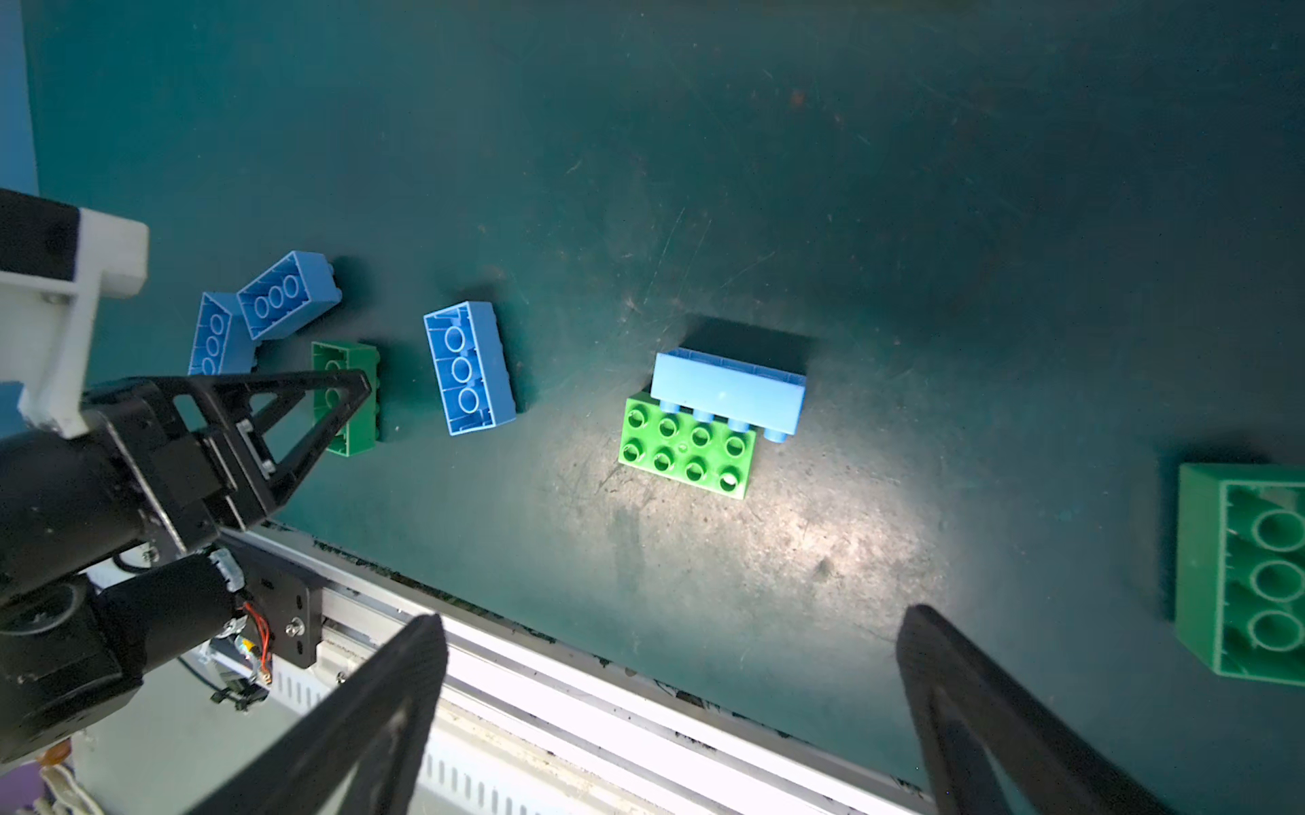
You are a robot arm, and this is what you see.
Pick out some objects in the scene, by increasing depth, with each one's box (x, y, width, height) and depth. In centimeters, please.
- blue toy brick: [650, 348, 155, 94]; 18.8 cm
- green toy brick: [618, 394, 138, 105]; 20.9 cm
- blue toy brick: [424, 302, 92, 133]; 24.3 cm

